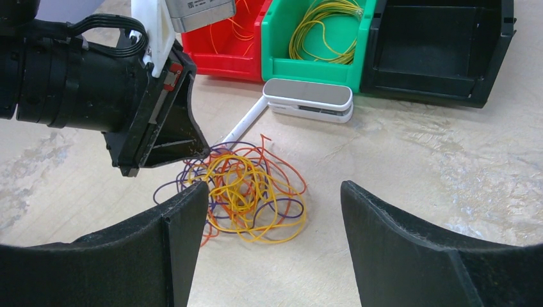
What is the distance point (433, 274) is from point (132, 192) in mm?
377

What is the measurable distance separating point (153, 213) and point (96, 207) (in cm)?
33.7

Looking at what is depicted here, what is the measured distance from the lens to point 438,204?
267mm

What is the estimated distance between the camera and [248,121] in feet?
1.16

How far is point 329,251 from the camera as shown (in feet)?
0.90

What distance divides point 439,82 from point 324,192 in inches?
6.30

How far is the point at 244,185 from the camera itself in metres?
0.32

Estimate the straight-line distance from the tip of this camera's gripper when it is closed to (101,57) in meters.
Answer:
0.13

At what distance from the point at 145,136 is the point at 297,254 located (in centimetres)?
17.9

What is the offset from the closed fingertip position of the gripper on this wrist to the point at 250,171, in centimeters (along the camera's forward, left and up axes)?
(16.3, 2.8, 0.0)

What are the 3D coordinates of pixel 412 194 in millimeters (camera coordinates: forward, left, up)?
(277, -136, -37)

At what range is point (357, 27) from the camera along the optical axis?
0.38 metres

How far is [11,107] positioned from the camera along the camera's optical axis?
0.15 meters

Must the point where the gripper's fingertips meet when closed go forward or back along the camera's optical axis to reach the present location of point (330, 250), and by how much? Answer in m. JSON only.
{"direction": "forward", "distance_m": 0.123}

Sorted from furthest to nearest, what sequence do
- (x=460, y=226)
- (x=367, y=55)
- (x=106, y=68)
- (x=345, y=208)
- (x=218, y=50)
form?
1. (x=218, y=50)
2. (x=367, y=55)
3. (x=460, y=226)
4. (x=106, y=68)
5. (x=345, y=208)

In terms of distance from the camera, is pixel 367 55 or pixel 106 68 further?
pixel 367 55

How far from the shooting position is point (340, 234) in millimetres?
277

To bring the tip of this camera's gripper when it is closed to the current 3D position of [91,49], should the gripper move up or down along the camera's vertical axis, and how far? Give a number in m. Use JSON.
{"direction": "up", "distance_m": 0.081}

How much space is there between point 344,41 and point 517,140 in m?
0.23

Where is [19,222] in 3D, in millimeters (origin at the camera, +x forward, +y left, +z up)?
(390, 365, -91)

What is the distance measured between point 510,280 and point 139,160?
231 mm

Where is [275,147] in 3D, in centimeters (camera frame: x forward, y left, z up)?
(33.8, 0.1, 1.3)

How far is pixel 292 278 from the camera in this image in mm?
270

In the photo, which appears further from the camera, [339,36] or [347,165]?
[339,36]

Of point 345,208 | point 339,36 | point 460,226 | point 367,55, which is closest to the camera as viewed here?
point 345,208

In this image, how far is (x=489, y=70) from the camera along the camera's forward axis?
9.98 inches

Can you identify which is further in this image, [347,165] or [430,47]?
[430,47]
